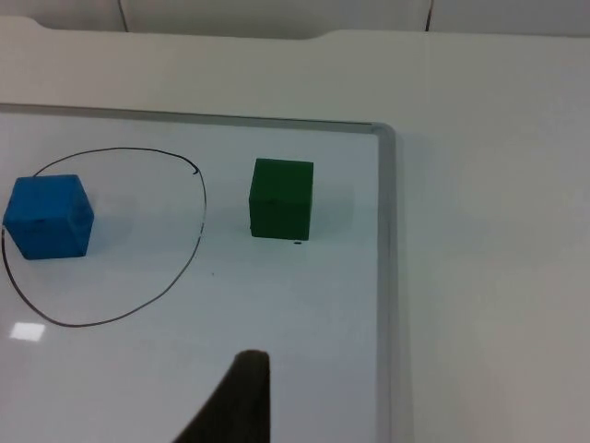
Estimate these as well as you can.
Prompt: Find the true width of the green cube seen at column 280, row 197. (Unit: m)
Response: 0.051 meters

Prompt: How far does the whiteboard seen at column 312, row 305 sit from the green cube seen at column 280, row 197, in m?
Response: 0.091 meters

